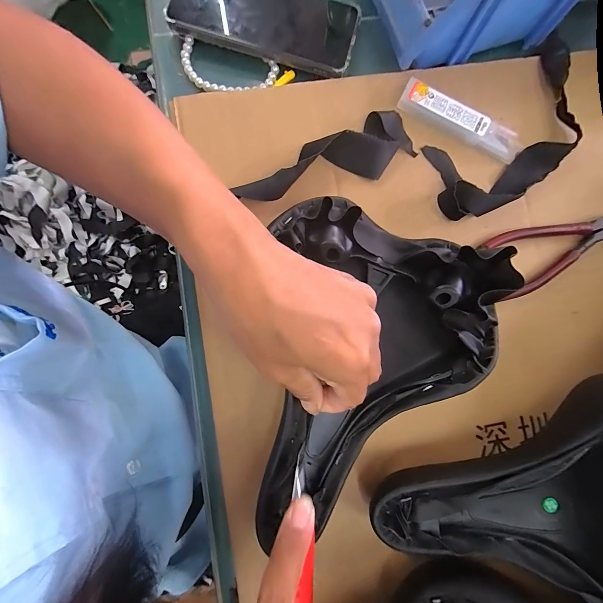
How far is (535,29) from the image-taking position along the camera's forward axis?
0.940 feet

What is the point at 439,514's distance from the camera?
8.02 inches

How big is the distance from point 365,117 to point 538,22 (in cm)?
19.1

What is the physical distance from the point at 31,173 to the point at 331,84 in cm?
100.6

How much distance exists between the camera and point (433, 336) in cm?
21.6

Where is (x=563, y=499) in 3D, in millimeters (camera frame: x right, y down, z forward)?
(187, 142, 216)

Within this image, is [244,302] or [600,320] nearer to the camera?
[244,302]

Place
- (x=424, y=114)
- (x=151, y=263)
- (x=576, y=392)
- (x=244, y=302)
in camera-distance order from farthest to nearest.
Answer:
(x=151, y=263), (x=424, y=114), (x=576, y=392), (x=244, y=302)

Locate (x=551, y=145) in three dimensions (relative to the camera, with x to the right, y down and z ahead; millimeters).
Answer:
(225, -141, 272)

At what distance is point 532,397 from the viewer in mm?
258

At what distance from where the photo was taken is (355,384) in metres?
0.155

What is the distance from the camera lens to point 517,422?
0.256 meters

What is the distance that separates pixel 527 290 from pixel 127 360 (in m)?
0.359

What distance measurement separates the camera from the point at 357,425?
20.7cm

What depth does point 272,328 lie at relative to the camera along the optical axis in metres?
0.135

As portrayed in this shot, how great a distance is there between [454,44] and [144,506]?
48.1cm

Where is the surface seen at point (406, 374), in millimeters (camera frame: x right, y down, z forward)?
(73, 50, 208)

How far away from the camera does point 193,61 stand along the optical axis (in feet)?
0.944

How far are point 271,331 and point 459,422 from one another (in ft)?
0.686

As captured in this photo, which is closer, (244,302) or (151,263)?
(244,302)

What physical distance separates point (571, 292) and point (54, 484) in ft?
1.302

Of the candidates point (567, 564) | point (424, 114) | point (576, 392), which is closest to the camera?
point (567, 564)

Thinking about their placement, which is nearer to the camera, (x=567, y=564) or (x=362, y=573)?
(x=567, y=564)
